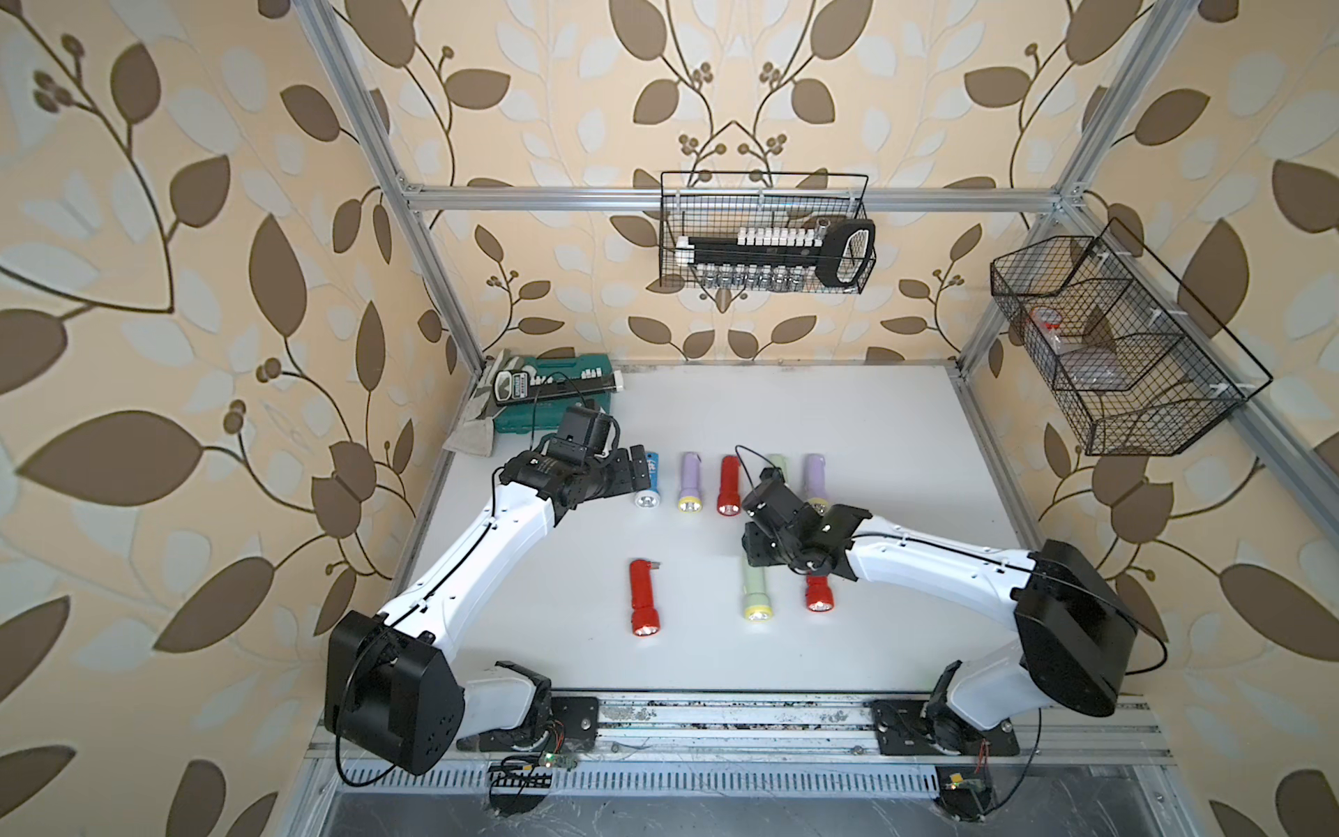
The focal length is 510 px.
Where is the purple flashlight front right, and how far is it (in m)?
(814, 466), 1.021 m
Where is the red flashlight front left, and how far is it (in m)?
(646, 619), 0.836 m
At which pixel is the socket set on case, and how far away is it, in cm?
(507, 387), 109.6 cm
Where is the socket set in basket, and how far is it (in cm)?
(840, 252), 84.9 cm
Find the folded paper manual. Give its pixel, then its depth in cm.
(475, 436), 109.3 cm
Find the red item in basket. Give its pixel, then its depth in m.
(1049, 321), 0.816 m
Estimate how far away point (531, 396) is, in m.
1.080
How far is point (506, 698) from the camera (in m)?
0.600
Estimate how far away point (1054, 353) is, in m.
0.723
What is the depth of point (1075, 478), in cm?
92.9
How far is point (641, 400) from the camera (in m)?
1.222
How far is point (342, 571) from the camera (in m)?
0.811
